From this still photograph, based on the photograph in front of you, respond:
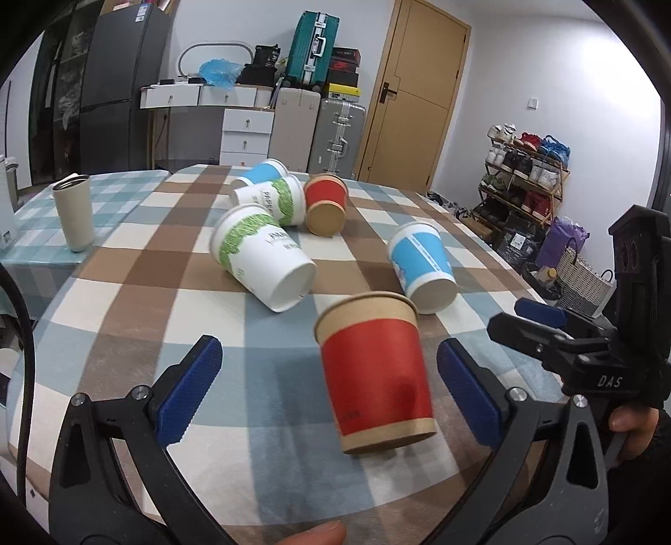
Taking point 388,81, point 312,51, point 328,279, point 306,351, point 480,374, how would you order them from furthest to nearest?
point 388,81
point 312,51
point 328,279
point 306,351
point 480,374

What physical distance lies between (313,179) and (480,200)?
7.618 ft

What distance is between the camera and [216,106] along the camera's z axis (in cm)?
138.4

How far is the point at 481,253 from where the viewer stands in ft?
1.47

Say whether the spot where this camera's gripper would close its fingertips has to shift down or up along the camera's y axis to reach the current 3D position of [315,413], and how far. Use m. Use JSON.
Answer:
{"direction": "down", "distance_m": 0.064}

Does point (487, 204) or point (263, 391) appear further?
point (487, 204)

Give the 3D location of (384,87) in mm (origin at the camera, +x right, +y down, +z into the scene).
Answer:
(529, -1685, 2009)

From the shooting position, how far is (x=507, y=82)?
5.106 feet

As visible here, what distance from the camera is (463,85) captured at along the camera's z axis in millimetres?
2096

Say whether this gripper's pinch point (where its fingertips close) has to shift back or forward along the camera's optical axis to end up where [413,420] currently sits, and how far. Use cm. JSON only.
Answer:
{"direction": "back", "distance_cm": 2.8}

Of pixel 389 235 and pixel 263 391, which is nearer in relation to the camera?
pixel 263 391

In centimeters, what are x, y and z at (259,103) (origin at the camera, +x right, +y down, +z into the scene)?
(-48.2, -110.8, 149.0)

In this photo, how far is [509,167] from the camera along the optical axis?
1453 millimetres

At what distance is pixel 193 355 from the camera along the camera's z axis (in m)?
0.09

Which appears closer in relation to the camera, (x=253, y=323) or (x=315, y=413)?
(x=315, y=413)

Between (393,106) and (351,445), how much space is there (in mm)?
2680

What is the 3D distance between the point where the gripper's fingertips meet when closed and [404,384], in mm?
48

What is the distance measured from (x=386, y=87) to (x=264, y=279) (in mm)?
2562

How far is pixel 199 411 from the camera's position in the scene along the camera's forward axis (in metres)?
0.13

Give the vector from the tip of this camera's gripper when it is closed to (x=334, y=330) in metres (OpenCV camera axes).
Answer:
(0.003, 0.004, 0.014)

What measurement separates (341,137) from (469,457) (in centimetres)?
192.0

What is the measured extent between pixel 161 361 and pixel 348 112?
74.44 inches

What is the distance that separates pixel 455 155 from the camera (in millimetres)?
2411

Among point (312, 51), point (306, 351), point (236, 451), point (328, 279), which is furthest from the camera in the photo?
point (312, 51)

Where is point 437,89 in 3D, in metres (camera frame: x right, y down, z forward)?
(1.145, -1.853, 2.102)

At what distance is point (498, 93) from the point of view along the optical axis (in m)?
1.70

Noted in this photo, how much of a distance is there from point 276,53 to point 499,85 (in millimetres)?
2091
